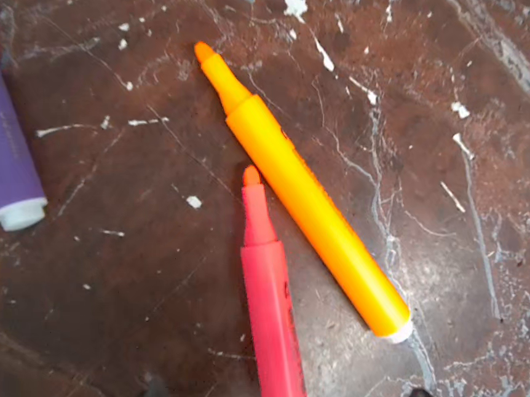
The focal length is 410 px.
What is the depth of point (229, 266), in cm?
15.0
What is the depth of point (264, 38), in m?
0.162
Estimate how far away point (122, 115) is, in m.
0.147
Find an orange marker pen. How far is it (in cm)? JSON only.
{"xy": [370, 290], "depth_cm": 14.7}
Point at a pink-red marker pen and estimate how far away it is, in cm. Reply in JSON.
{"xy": [264, 257], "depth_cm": 14.1}
